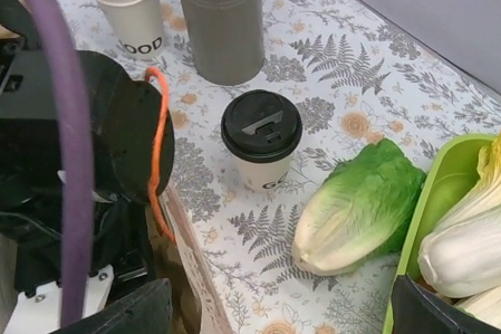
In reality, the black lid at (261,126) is 0.087 m wide.
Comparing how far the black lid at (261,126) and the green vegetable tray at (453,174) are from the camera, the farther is the green vegetable tray.
